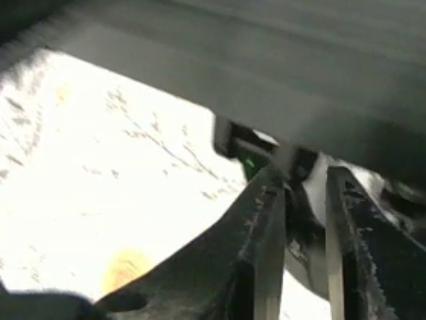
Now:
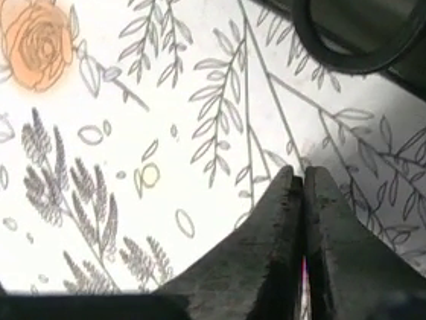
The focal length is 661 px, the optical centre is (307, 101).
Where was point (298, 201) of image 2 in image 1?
on the gripper
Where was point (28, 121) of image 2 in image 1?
out of view
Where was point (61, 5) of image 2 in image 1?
hidden
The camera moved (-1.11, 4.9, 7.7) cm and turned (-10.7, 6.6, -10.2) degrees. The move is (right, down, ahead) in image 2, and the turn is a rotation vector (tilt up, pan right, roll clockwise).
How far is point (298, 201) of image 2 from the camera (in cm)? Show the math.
Match in image 1: it moves with the camera, so can't triangulate
Depth ≈ 12.0 cm
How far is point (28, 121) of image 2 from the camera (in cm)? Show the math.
Match in image 1: out of view, so can't triangulate
Depth ≈ 19.5 cm
